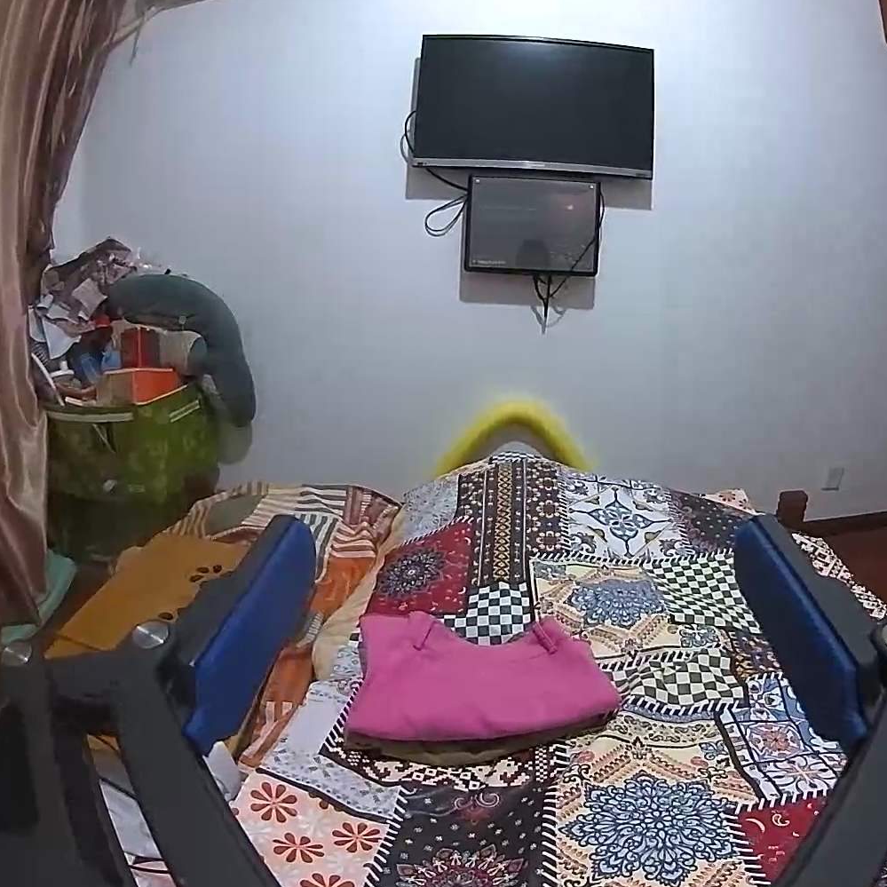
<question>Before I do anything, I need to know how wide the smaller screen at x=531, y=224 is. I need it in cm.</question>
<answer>~39.1 cm</answer>
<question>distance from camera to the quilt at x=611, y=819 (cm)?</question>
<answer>~30.7 cm</answer>
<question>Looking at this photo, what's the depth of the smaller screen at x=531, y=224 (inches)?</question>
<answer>~61.7 in</answer>
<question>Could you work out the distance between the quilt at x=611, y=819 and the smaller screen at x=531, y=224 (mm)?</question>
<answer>~1479 mm</answer>
